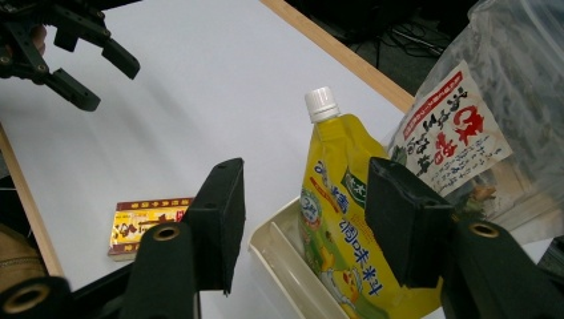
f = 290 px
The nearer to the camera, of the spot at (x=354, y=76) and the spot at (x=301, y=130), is the spot at (x=301, y=130).
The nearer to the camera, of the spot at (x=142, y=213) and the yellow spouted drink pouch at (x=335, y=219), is the yellow spouted drink pouch at (x=335, y=219).
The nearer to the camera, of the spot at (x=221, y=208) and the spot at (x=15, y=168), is the spot at (x=221, y=208).
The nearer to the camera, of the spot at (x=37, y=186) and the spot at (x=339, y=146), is the spot at (x=339, y=146).
